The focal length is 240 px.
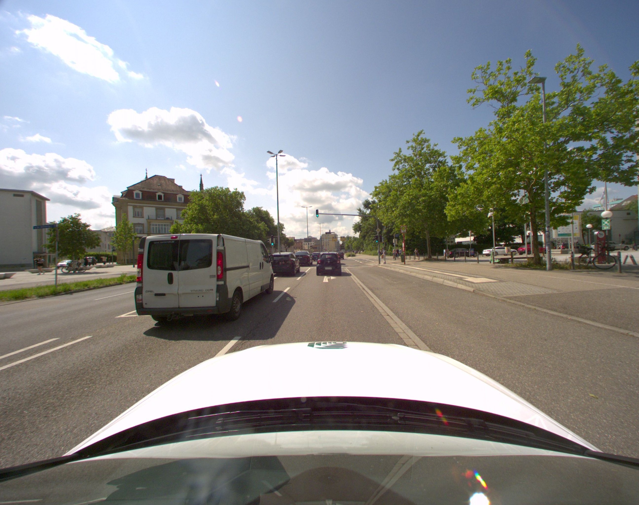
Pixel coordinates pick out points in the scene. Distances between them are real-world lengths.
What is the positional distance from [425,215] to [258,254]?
19.9 meters

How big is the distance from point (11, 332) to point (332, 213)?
2428cm

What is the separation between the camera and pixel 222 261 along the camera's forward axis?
4.87 m

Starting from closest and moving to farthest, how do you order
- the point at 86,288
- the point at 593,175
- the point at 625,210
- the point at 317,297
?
1. the point at 317,297
2. the point at 593,175
3. the point at 86,288
4. the point at 625,210

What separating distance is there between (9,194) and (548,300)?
65887mm

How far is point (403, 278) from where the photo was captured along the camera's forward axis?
1177 cm

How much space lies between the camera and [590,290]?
647 centimetres

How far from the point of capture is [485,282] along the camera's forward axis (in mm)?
8415

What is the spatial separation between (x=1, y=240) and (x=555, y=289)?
2595 inches

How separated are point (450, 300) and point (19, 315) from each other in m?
12.2

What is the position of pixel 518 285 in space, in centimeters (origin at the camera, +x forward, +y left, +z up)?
(764, -621, -108)

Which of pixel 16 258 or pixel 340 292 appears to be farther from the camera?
pixel 16 258

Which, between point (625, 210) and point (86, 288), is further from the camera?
point (625, 210)

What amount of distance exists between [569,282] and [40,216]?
69.9 meters

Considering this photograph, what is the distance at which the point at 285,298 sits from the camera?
24.6ft

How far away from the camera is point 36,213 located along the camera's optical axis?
4202 centimetres

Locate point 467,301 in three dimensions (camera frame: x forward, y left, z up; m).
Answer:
(6.34, -3.81, -1.31)

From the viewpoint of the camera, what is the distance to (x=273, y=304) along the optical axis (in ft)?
22.3

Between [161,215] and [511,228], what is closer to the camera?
[511,228]

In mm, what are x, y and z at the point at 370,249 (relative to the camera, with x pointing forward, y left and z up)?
(72532, -14196, 377)

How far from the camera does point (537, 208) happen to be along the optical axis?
44.2 ft

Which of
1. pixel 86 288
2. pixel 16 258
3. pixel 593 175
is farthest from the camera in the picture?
pixel 16 258

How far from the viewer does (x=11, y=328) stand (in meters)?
5.20
